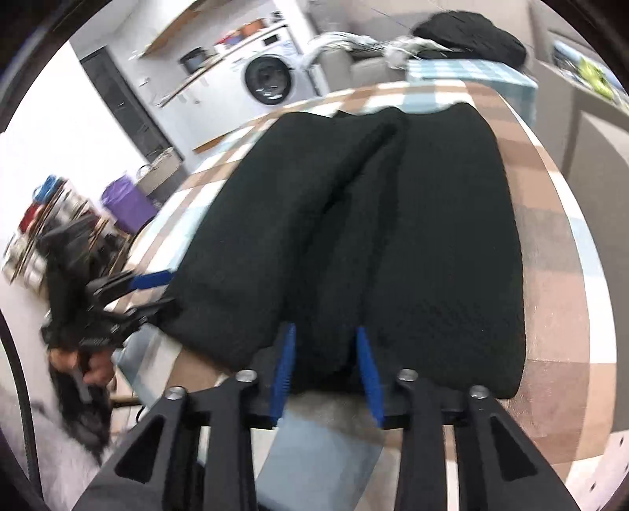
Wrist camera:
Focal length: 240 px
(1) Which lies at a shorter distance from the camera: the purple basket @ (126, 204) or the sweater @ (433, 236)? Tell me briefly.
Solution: The sweater is closer to the camera.
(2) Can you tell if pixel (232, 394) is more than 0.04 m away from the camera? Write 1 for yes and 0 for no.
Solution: 1
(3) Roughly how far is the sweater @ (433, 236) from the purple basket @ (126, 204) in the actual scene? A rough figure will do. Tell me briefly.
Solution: roughly 1.97 m
